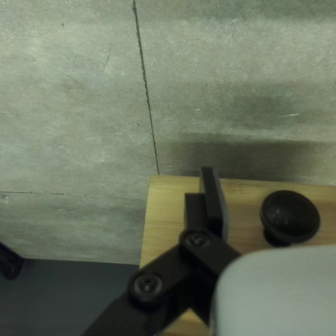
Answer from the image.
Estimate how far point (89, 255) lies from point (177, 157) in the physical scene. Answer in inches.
Around 15.6 inches.

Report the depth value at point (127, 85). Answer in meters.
Around 0.247 meters.

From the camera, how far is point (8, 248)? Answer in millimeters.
Around 630 millimeters.

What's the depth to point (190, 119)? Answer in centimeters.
Around 27.6 centimeters.

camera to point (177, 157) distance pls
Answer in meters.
Around 0.327 meters.

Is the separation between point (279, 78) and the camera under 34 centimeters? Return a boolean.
True

